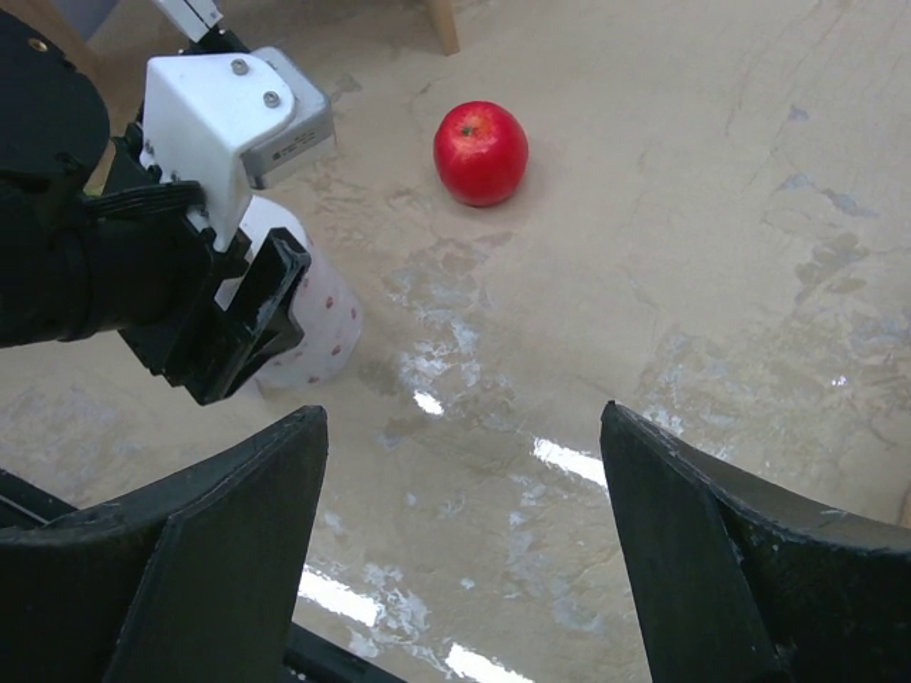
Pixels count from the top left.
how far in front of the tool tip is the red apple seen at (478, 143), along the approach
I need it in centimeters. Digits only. 31.1
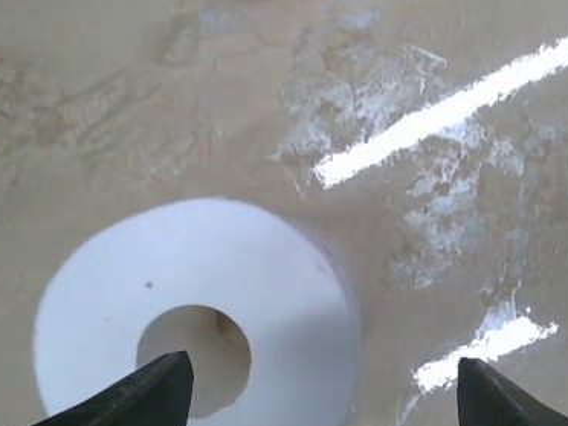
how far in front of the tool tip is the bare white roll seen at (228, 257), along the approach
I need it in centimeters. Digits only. 5.3
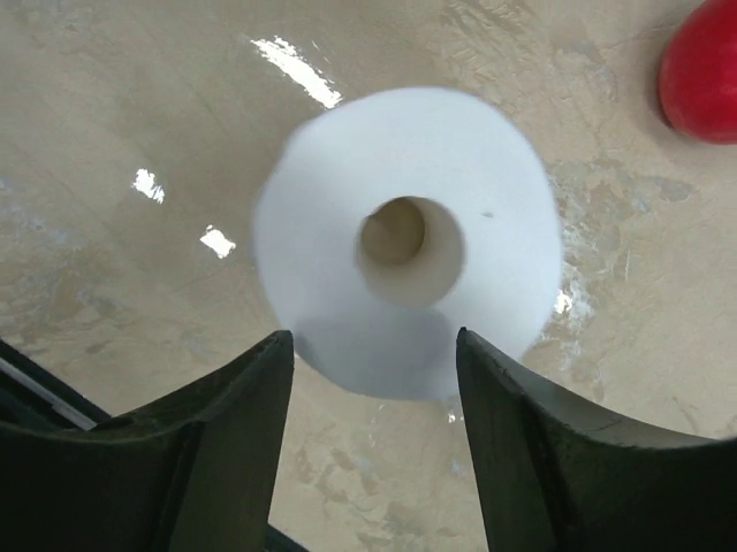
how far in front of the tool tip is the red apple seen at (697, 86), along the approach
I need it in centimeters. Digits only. 13.3
